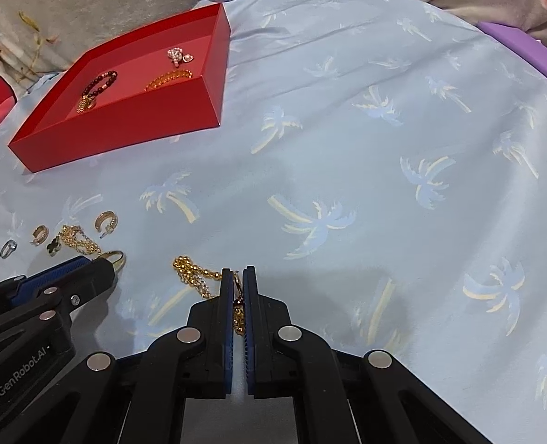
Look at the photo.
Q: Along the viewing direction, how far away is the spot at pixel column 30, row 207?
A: It's roughly 8.2 in from the lens.
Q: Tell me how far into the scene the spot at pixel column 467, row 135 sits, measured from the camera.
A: Close to 7.3 in.
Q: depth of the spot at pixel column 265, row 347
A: It's roughly 3.1 in from the lens.
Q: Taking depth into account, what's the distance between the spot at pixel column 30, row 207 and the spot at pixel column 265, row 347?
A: My estimate is 10.7 in.
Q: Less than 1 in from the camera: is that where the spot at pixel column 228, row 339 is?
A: No.
